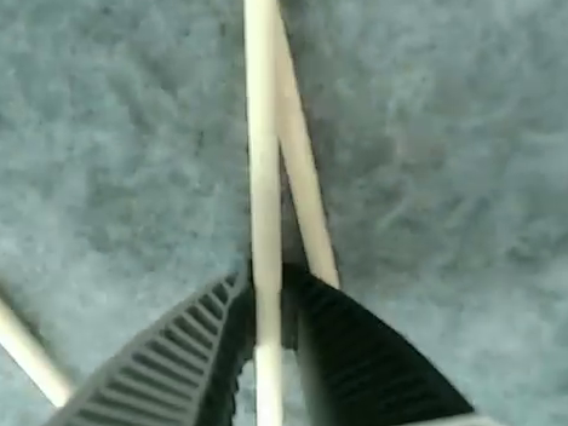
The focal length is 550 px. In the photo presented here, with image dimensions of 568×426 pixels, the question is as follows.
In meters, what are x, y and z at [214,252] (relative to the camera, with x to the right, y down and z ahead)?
(-0.015, 0.008, 0.119)

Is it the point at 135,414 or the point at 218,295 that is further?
the point at 218,295

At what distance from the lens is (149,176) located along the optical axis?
11.1cm

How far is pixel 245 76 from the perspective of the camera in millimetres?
101

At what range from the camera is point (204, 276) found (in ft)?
0.399

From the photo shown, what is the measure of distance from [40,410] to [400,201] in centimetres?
10.1

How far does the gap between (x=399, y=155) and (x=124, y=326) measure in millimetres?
73

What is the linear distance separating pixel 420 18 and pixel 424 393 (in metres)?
0.061

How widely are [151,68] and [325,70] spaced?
0.032m

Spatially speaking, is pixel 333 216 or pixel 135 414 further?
pixel 333 216

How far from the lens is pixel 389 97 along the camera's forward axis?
99 mm

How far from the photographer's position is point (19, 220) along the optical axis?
11.7 cm

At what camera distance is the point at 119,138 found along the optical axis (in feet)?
0.353

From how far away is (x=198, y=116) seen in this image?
4.13 inches

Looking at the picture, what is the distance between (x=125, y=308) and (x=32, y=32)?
0.200 feet

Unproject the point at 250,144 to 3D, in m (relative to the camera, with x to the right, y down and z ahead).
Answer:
(-0.007, -0.013, 0.106)

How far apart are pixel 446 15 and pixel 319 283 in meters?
0.057

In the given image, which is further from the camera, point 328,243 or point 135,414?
point 328,243

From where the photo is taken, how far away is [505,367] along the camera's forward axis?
4.92 inches

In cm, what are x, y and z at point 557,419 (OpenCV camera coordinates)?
(6.5, 4.9, 13.2)

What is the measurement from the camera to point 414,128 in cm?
10.1
